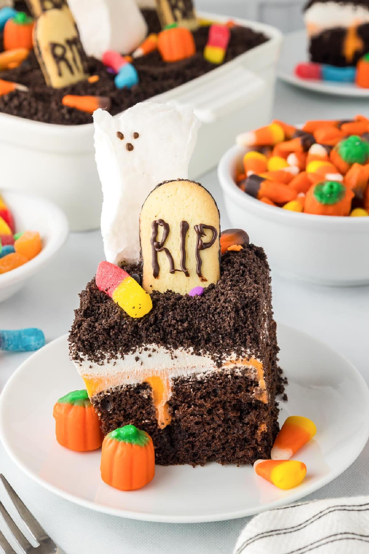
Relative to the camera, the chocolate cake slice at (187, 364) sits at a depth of 0.36 m.
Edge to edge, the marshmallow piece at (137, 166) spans 0.03 m.
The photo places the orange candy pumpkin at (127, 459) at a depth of 0.34 m.
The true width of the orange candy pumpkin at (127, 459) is 0.02 m.
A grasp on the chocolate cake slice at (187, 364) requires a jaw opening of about 0.07 m.
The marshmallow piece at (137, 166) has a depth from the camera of 0.37 m.
